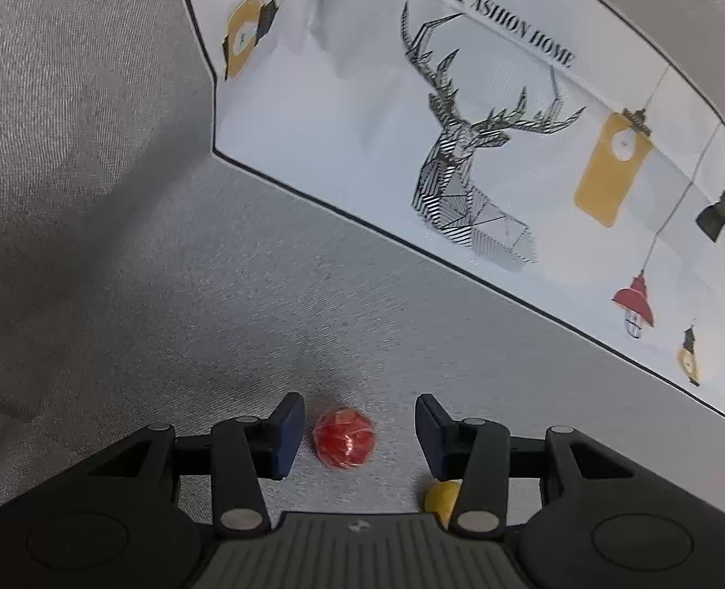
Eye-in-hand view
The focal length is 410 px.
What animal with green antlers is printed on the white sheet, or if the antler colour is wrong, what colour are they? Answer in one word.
Black

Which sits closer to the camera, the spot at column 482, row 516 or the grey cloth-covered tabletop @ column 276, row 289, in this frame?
The spot at column 482, row 516, it seems.

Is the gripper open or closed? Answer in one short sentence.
The gripper is open.

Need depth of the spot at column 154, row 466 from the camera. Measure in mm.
71 mm from the camera.

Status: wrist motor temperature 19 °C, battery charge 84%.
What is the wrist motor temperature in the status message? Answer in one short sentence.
The wrist motor temperature is 19 °C.

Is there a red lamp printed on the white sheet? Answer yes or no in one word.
Yes

